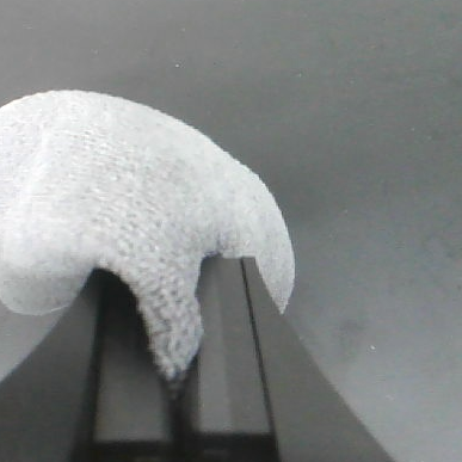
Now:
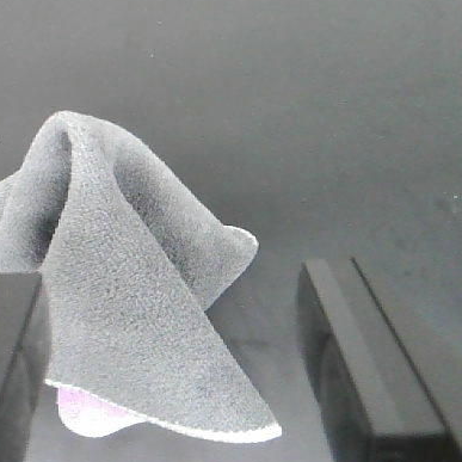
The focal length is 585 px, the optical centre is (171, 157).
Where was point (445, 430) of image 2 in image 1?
on the gripper
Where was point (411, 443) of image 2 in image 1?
on the gripper
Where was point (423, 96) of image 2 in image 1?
out of view
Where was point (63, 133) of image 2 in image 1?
moved
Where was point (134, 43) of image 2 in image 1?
[159, 53]
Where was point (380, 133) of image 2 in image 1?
[427, 133]
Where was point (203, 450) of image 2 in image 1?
out of view
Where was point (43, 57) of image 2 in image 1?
[66, 75]
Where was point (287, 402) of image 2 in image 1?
hidden
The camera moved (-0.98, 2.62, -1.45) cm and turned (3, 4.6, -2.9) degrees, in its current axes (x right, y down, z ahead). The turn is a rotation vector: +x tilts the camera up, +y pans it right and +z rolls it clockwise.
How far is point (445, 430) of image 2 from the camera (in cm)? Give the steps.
In image 1: it moves with the camera, so can't triangulate
Depth ≈ 7.0 cm
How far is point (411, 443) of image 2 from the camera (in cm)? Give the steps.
In image 1: it moves with the camera, so can't triangulate
Depth ≈ 7.1 cm
